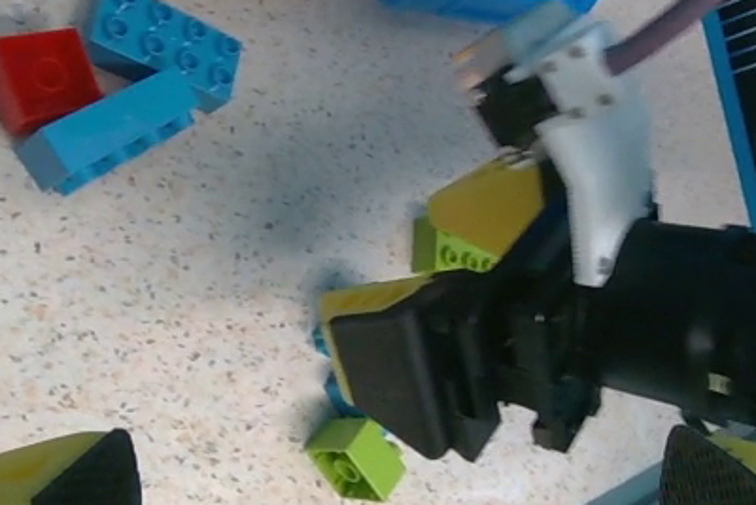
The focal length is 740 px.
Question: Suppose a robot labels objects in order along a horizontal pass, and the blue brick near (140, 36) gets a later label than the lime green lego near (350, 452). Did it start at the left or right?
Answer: right

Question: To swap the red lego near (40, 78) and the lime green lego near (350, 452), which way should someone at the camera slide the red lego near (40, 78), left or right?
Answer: right

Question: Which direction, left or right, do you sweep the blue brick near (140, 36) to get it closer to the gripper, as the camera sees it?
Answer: right

